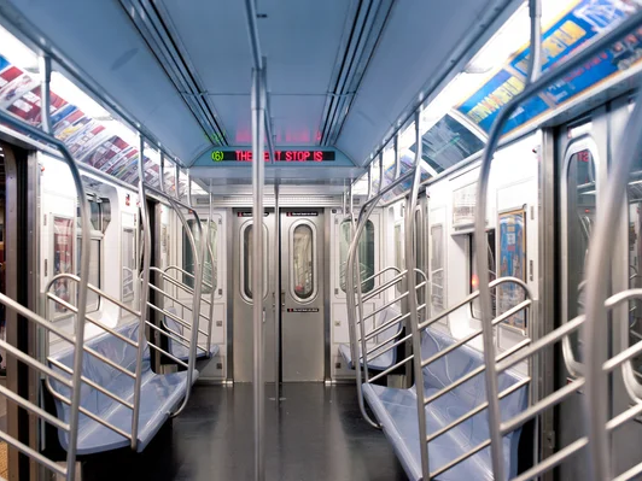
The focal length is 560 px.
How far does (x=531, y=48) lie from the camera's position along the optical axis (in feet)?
6.76

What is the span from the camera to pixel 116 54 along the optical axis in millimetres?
2724

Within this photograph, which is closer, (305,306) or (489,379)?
(489,379)

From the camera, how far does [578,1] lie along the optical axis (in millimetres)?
2387

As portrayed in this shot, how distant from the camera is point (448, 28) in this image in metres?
2.36

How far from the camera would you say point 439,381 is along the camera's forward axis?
469 centimetres

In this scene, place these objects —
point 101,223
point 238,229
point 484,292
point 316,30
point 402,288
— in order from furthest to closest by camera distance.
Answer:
1. point 238,229
2. point 402,288
3. point 101,223
4. point 316,30
5. point 484,292

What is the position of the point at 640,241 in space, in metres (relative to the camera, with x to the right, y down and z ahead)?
(1.34, 0.01, 2.35)

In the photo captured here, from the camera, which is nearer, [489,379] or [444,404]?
[489,379]

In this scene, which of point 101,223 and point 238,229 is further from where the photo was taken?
point 238,229

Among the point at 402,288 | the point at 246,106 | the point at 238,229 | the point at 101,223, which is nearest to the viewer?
the point at 246,106

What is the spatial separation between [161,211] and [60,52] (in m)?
4.37

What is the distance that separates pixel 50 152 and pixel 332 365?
5073 millimetres

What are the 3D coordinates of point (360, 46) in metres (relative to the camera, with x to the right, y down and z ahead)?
(0.20, -0.99, 2.84)

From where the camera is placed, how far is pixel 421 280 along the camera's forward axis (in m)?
5.80

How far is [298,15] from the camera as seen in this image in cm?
247

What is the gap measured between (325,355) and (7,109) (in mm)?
5422

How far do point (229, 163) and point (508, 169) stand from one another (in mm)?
2325

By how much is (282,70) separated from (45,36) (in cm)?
127

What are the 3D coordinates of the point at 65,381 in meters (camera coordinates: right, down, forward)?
(-1.09, 0.60, 2.38)

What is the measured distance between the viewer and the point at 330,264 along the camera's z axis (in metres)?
7.72

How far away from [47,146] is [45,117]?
31.7 inches

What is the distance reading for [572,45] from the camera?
259cm
